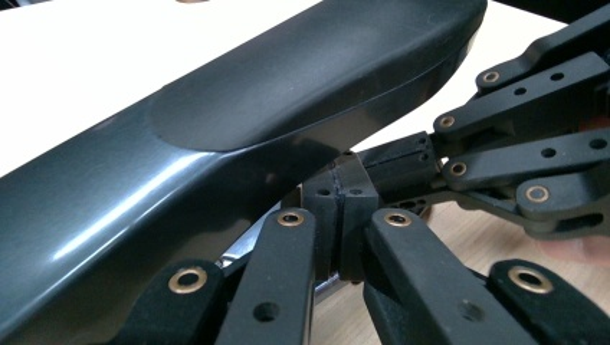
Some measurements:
1. Report the depth value at the housing at (238,121). [mm]
approx. 71 mm
2. Report the depth value at the spot at (351,17). [mm]
approx. 79 mm
3. Report the depth value at the spot at (462,151). [mm]
approx. 111 mm
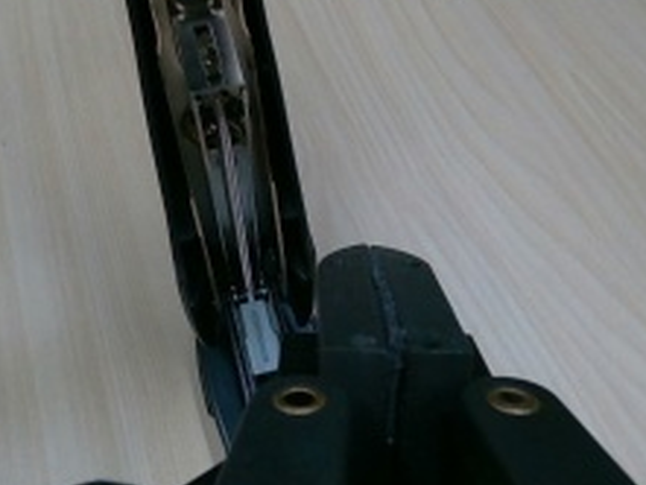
4. Report the depth value at the staple channel at (226,185). [mm]
approx. 189 mm
5. Report the depth value at the spot at (7,235). [mm]
approx. 302 mm
6. Report the depth value at the spot at (59,173). [mm]
approx. 322 mm
